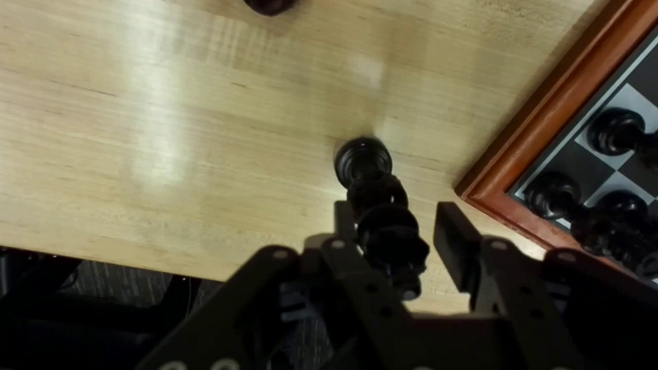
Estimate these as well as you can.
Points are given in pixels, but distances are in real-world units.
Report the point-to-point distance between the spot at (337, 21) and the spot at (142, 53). Straight line: 11.3 cm.
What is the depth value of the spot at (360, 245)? Maybe 15.7 cm.
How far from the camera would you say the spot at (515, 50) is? It's about 22.3 cm away.
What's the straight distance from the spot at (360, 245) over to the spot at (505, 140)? Best guess: 13.2 cm.
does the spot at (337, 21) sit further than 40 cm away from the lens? no
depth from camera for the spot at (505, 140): It's roughly 23.2 cm from the lens.
